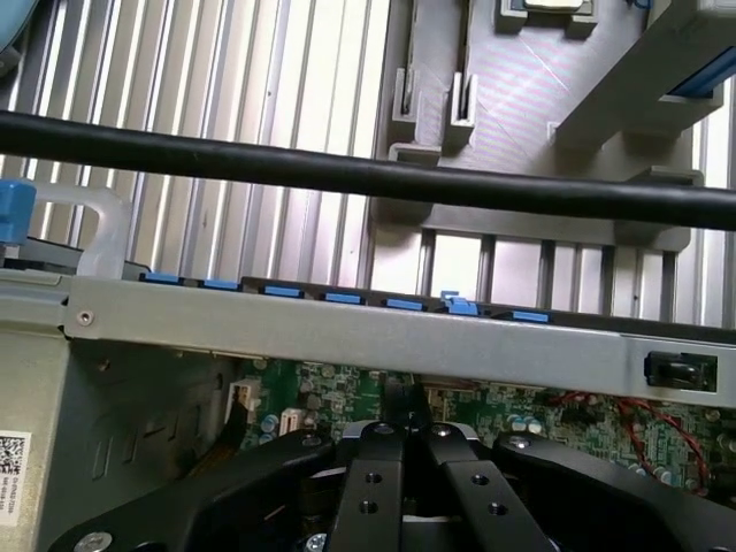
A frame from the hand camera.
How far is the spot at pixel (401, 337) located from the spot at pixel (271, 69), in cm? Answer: 26.2 centimeters
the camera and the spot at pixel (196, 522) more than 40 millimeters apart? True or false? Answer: true
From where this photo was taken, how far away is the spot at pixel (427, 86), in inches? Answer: Close to 11.9 inches.
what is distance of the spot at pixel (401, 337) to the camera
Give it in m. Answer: Its depth is about 0.123 meters.
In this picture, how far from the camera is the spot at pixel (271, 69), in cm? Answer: About 31.3 centimeters from the camera.
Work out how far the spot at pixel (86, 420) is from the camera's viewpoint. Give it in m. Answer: About 0.141 meters.
